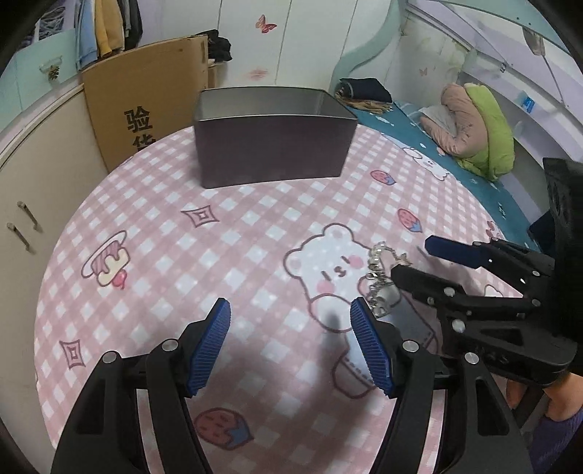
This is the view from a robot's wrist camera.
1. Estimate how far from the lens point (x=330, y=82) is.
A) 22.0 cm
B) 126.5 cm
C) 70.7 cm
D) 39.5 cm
B) 126.5 cm
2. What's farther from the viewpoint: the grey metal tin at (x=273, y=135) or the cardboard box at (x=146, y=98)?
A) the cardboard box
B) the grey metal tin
A) the cardboard box
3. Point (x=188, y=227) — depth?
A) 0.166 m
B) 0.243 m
A) 0.166 m
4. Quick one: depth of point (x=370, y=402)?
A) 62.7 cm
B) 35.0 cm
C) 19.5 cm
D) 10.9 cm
D) 10.9 cm
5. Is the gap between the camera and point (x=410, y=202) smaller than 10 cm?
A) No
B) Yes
A) No
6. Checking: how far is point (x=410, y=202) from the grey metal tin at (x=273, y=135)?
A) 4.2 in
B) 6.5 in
B) 6.5 in
